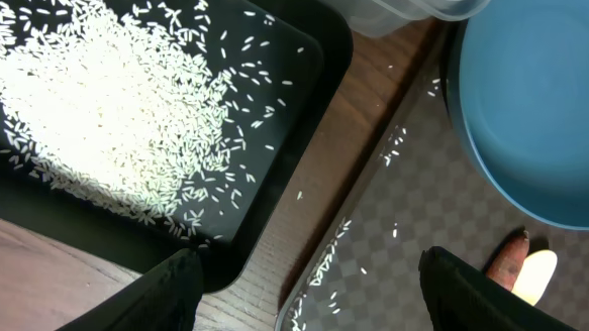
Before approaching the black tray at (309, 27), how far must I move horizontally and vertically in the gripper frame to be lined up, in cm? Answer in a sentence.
The alignment correction needed for the black tray at (309, 27) in the gripper frame is 0.1cm right and 5.0cm up.
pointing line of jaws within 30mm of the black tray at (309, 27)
No
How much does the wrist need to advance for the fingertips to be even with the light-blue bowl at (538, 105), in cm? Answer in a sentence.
The forward distance from the fingertips along the gripper's axis to the light-blue bowl at (538, 105) is 17.3cm.
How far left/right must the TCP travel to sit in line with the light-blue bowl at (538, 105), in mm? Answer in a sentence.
The off-center distance of the light-blue bowl at (538, 105) from the gripper centerline is 180mm right.
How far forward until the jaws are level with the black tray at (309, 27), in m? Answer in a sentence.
In the pointing direction, the distance still to close between the jaws and the black tray at (309, 27) is 0.160m.
